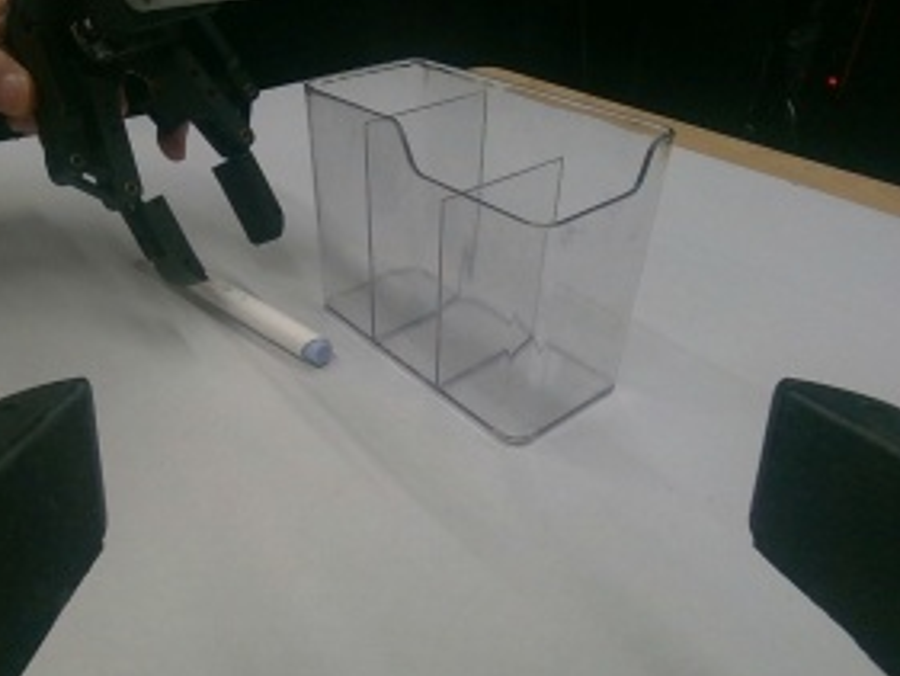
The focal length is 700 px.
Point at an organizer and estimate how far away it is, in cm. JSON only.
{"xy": [520, 312], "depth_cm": 21.8}
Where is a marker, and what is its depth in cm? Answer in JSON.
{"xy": [241, 305], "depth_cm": 31.2}
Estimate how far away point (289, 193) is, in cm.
44.0
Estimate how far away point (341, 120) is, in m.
0.254
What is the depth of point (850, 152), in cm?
190.3
